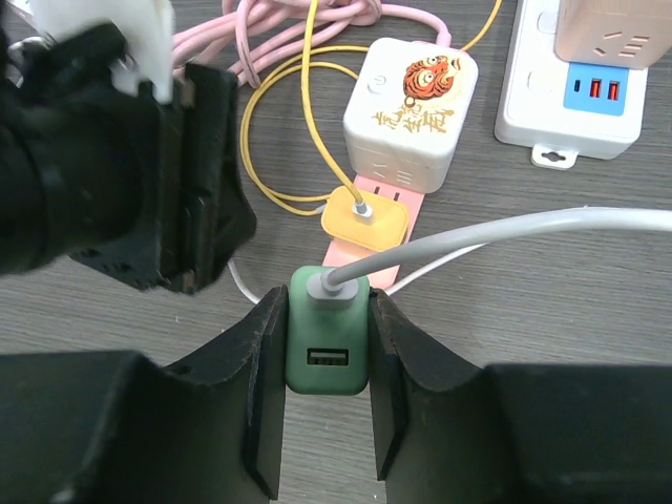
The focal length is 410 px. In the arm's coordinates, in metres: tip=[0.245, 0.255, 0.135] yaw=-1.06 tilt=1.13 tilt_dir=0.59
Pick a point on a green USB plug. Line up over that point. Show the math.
Green USB plug: pixel (328, 347)
Spot straight below the gripper: (329, 301)
Offset right in the picture ≈ 0.004 m
Offset up in the picture ≈ -0.017 m
Picture right, in the arm's axes = (cos(yaw), sin(yaw)) = (cos(-1.06), sin(-1.06)) = (0.489, -0.872)
Picture up, in the arm's axes = (-sin(yaw), cos(yaw)) = (0.872, 0.489)
Move = offset right × picture right + offset up × picture up = 0.004 × (0.489, -0.872) + (-0.017) × (0.872, 0.489) = (-0.013, -0.012) m
Target = tip + move = (0.245, 0.255) + (-0.013, -0.012) = (0.232, 0.243) m
Distance to move = √((-0.013)² + (-0.012)²) = 0.018 m
Already lined up (within 0.02 m)? 0.018 < 0.02, so yes
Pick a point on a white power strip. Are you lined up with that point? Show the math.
White power strip: pixel (572, 100)
Spot straight below the gripper: (329, 301)
Offset right in the picture ≈ 0.130 m
Offset up in the picture ≈ 0.129 m
Picture right, in the arm's axes = (cos(yaw), sin(yaw)) = (cos(-1.06), sin(-1.06)) = (0.489, -0.872)
Picture up, in the arm's axes = (-sin(yaw), cos(yaw)) = (0.872, 0.489)
Move = offset right × picture right + offset up × picture up = 0.130 × (0.489, -0.872) + 0.129 × (0.872, 0.489) = (0.176, -0.050) m
Target = tip + move = (0.245, 0.255) + (0.176, -0.050) = (0.421, 0.205) m
Distance to move = √(0.176² + (-0.050)²) = 0.183 m
Lined up (within 0.02 m)? 0.183 ≥ 0.02, so no
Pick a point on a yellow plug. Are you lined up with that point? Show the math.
Yellow plug: pixel (364, 215)
Spot straight below the gripper: (329, 301)
Offset right in the picture ≈ 0.010 m
Offset up in the picture ≈ 0.043 m
Picture right, in the arm's axes = (cos(yaw), sin(yaw)) = (cos(-1.06), sin(-1.06)) = (0.489, -0.872)
Picture up, in the arm's axes = (-sin(yaw), cos(yaw)) = (0.872, 0.489)
Move = offset right × picture right + offset up × picture up = 0.010 × (0.489, -0.872) + 0.043 × (0.872, 0.489) = (0.042, 0.012) m
Target = tip + move = (0.245, 0.255) + (0.042, 0.012) = (0.287, 0.267) m
Distance to move = √(0.042² + 0.012²) = 0.044 m
Lined up (within 0.02 m)? 0.044 ≥ 0.02, so no
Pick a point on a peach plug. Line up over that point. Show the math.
Peach plug: pixel (604, 26)
Spot straight below the gripper: (329, 301)
Offset right in the picture ≈ 0.136 m
Offset up in the picture ≈ 0.149 m
Picture right, in the arm's axes = (cos(yaw), sin(yaw)) = (cos(-1.06), sin(-1.06)) = (0.489, -0.872)
Picture up, in the arm's axes = (-sin(yaw), cos(yaw)) = (0.872, 0.489)
Move = offset right × picture right + offset up × picture up = 0.136 × (0.489, -0.872) + 0.149 × (0.872, 0.489) = (0.196, -0.046) m
Target = tip + move = (0.245, 0.255) + (0.196, -0.046) = (0.441, 0.209) m
Distance to move = √(0.196² + (-0.046)²) = 0.201 m
Already lined up (within 0.02 m)? 0.201 ≥ 0.02, so no
